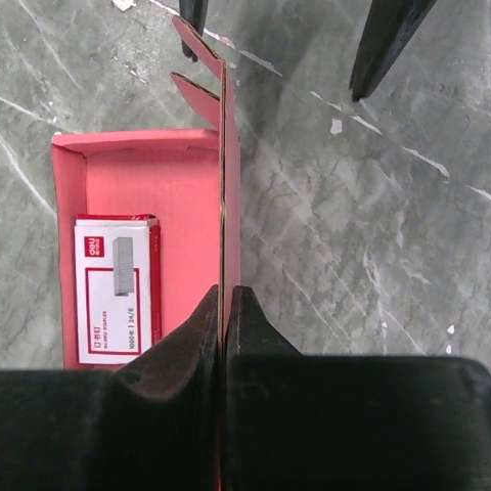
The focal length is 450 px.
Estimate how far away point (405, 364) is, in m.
0.034
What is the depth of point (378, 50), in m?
0.137
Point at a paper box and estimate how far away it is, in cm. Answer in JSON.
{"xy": [161, 173], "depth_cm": 22.1}
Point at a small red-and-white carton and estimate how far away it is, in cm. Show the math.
Location: (116, 239)
Edges: (76, 290), (158, 289)
Span in pixels = sqrt((158 - 76)^2 + (290 - 289)^2) = 82 px
True span ≈ 3.9 cm
Depth = focal length * true span / span in pixels = 450 * 3.9 / 82 = 21.4 cm
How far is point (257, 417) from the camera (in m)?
0.031
